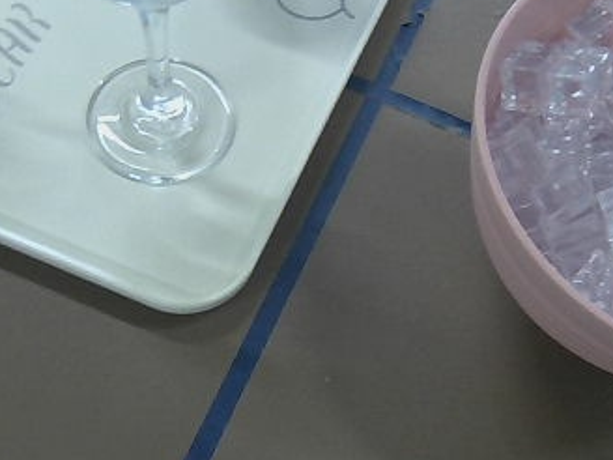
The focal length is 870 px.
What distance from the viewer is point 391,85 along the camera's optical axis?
0.457 metres

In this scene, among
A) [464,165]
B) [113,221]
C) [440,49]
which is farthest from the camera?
[440,49]

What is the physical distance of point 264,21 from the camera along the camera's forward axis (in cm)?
46.9

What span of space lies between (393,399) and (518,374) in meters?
0.059

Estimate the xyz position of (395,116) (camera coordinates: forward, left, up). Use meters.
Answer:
(0.448, -0.045, 0.057)

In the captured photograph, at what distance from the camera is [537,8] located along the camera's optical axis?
37.2 cm

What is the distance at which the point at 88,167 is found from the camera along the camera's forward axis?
41.8 centimetres

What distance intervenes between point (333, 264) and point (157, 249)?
81mm

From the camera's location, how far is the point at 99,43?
0.453 meters

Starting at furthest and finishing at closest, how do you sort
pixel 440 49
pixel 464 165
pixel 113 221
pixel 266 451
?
1. pixel 440 49
2. pixel 464 165
3. pixel 113 221
4. pixel 266 451

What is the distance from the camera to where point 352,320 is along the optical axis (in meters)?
0.392

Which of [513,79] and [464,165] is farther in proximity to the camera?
[464,165]

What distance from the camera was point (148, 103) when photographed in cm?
42.3

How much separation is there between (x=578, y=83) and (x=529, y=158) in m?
0.043

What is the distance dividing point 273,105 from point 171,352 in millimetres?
139

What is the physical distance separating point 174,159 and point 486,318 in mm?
166

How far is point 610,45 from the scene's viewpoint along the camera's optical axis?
39.1 cm

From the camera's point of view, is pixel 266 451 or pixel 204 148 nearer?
pixel 266 451

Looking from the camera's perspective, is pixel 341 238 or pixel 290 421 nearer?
pixel 290 421

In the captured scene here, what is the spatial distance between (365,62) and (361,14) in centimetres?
3.1

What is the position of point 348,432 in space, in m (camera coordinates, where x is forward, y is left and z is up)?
(0.367, -0.018, -0.087)

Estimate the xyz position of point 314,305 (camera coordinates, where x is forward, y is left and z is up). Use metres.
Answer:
(0.394, -0.004, -0.034)

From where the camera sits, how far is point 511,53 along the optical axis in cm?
37.4
